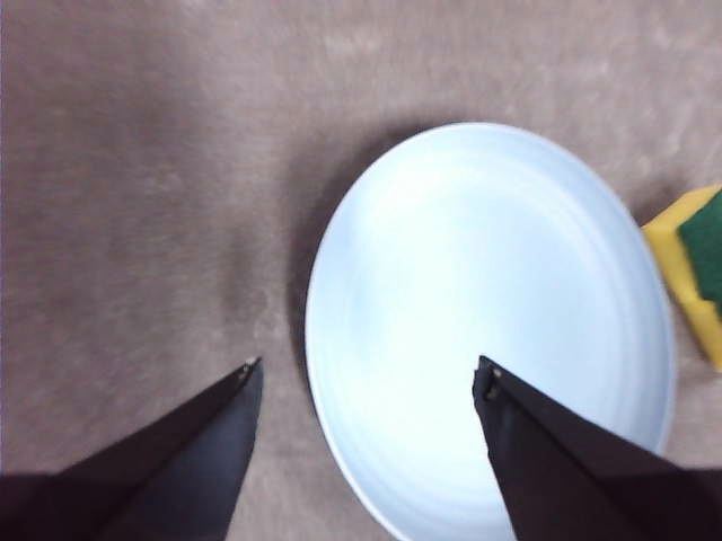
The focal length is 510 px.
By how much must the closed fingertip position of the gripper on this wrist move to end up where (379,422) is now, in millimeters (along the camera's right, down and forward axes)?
(5, 40, 95)

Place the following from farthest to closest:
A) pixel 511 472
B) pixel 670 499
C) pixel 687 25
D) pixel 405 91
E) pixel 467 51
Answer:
1. pixel 687 25
2. pixel 467 51
3. pixel 405 91
4. pixel 511 472
5. pixel 670 499

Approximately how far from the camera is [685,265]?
292 mm

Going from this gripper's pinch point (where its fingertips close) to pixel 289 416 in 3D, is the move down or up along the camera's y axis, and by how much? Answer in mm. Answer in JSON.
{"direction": "down", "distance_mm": 35}

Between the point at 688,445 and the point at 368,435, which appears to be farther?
the point at 688,445

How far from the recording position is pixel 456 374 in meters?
0.247

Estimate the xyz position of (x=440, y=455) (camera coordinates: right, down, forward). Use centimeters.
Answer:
(3.3, 8.5, 23.6)

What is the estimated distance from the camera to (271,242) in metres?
0.229

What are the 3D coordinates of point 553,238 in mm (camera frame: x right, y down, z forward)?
(101, -18, 282)

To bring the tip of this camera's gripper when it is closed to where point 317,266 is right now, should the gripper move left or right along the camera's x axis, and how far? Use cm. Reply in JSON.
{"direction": "left", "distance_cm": 2.2}

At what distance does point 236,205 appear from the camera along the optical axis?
226mm

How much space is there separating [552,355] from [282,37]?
0.211 metres

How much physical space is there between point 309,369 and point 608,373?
167mm

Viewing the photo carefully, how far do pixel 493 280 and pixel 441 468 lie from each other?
96 mm

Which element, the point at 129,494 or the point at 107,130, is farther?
the point at 107,130

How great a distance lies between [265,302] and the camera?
0.223 meters

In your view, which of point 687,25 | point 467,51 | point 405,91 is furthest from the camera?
point 687,25

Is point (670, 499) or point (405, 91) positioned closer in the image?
point (670, 499)

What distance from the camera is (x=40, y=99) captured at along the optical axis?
0.204 meters

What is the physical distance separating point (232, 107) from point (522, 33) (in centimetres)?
19.1

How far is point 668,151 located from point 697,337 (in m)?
0.126

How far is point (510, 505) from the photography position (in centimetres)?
11.4

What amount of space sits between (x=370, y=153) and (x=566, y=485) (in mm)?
198

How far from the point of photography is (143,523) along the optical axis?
0.077 m

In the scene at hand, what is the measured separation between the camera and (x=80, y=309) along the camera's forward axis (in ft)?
0.641

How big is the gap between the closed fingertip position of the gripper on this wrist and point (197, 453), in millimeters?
50

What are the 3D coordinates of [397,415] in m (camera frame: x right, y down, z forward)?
(0.013, 0.065, 0.232)
